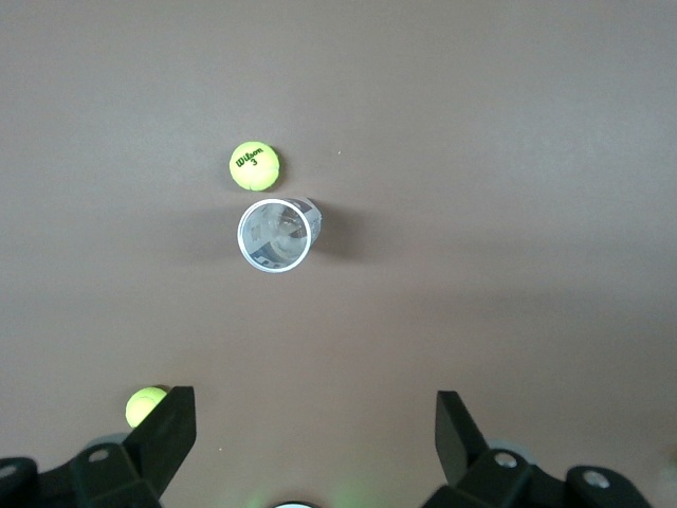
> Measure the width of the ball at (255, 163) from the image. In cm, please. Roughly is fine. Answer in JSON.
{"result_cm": 7}
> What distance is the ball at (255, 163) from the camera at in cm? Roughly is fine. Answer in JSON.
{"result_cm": 56}
